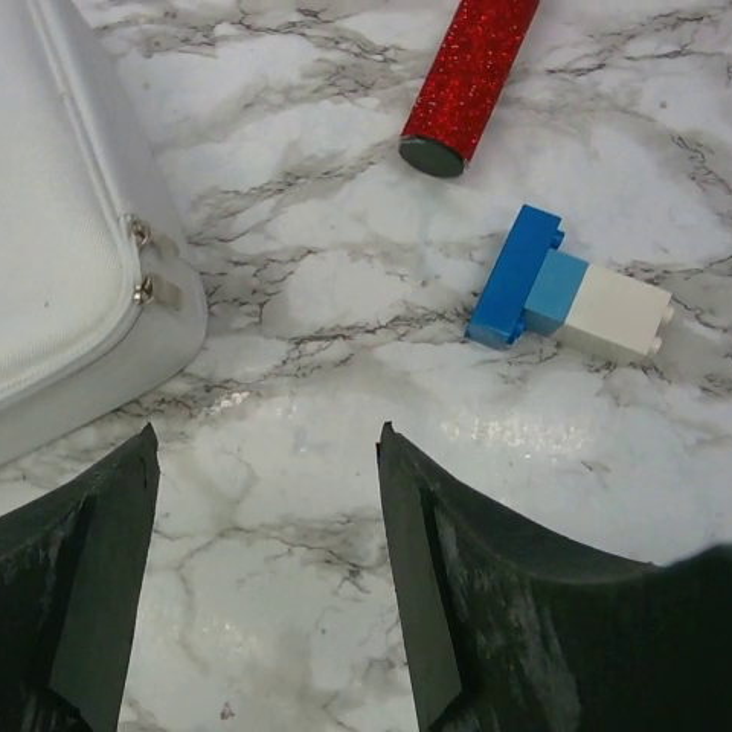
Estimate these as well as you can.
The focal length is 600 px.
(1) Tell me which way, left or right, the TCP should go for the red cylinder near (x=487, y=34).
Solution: right
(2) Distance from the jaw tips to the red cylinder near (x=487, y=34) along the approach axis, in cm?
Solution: 24.3 centimetres
